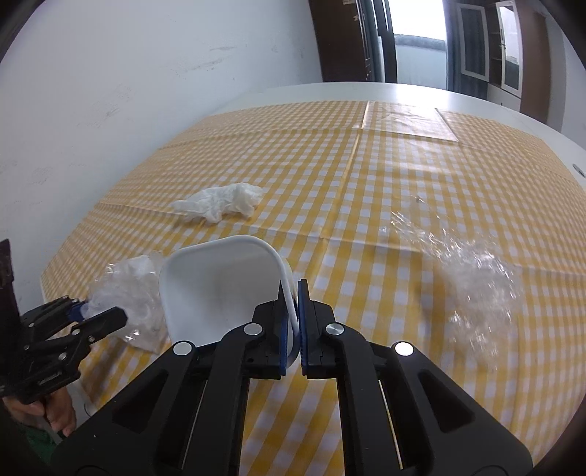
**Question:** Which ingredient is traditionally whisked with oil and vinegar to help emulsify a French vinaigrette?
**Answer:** Dijon mustard

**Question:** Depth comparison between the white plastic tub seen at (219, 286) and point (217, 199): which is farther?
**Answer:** point (217, 199)

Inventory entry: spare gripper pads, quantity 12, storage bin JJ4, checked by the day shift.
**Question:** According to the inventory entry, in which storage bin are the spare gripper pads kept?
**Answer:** Bin JJ4

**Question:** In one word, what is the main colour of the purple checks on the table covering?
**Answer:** Yellow

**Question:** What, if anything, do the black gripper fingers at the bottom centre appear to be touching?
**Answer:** They appear to be touching the rim of a white, rounded, hollow object.

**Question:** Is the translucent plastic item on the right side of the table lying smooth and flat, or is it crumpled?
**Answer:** The translucent plastic item is crumpled.

